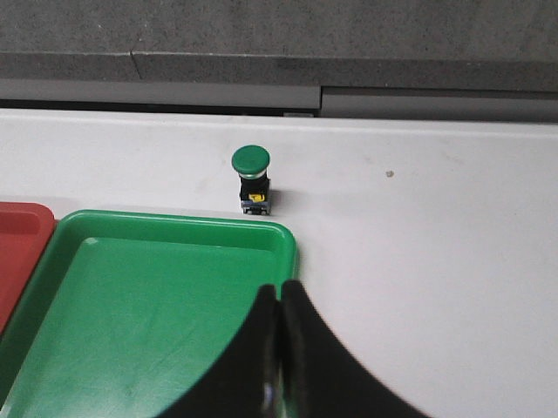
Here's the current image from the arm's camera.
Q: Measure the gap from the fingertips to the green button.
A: approx 31.4 cm
